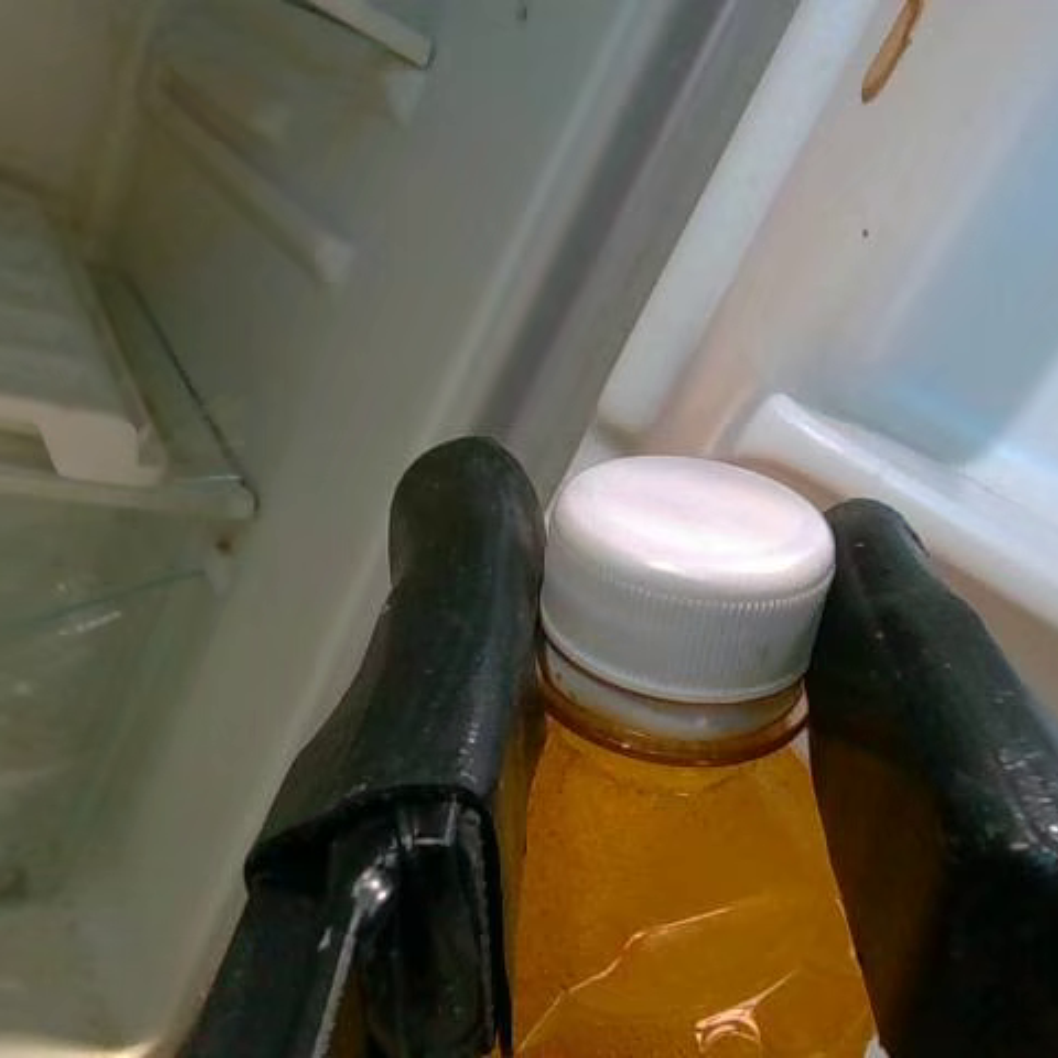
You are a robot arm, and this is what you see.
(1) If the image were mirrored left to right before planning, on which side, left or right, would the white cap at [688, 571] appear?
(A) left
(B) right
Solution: A
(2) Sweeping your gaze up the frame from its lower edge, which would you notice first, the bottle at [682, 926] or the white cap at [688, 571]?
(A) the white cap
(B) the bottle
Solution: B
